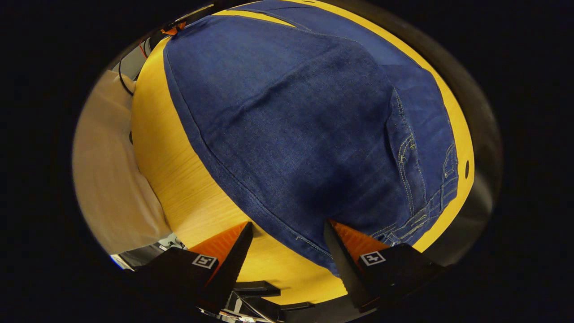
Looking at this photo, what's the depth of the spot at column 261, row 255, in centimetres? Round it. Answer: 15 cm
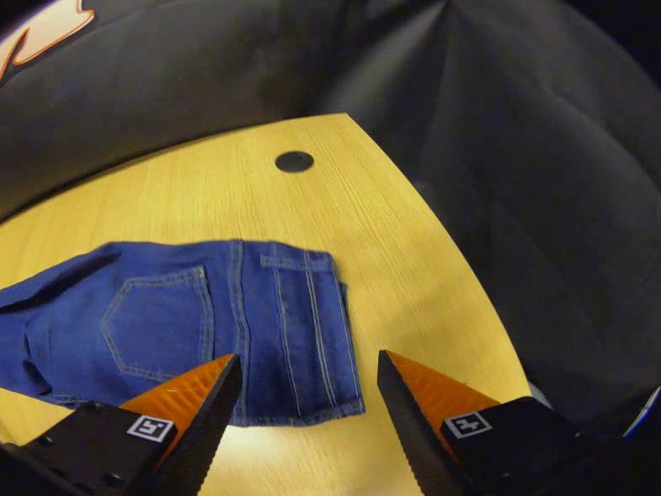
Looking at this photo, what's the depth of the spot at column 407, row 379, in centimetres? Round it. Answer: 11 cm
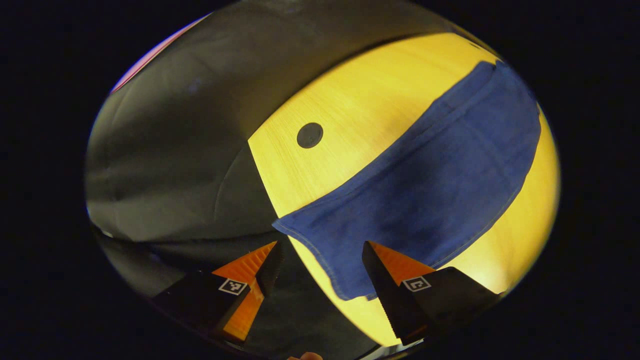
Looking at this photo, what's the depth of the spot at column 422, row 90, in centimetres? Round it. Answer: 20 cm
